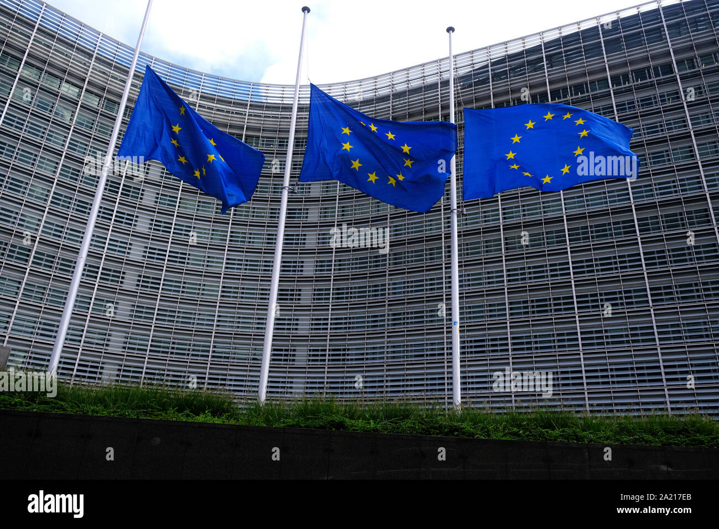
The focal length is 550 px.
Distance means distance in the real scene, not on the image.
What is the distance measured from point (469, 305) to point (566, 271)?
5.21 metres

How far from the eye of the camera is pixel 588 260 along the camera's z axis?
28.1m

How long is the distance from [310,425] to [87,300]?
2500 cm

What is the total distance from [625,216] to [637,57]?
9.67 m

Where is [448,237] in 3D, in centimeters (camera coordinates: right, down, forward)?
(516, -158, 3203)

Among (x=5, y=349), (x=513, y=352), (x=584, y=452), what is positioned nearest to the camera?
(x=584, y=452)

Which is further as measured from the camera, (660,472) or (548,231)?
(548,231)

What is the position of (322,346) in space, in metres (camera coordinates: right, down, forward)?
(-2.17, 4.78, 32.25)

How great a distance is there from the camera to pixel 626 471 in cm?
1112

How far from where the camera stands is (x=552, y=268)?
94.3ft

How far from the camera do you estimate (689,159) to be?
91.4ft

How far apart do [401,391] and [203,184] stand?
56.1ft

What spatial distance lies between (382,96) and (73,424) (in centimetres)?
3249

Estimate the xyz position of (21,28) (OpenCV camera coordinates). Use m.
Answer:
(-20.29, -14.15, 33.25)

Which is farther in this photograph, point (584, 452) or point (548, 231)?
point (548, 231)

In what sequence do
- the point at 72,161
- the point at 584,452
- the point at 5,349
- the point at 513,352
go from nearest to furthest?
the point at 584,452, the point at 5,349, the point at 513,352, the point at 72,161

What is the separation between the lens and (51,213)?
104ft

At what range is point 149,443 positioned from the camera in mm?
9375

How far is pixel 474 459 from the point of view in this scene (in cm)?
1062

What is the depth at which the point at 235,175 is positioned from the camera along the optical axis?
1789 centimetres

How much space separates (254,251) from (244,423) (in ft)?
83.2

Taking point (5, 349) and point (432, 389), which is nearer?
point (5, 349)

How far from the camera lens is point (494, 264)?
3017 centimetres
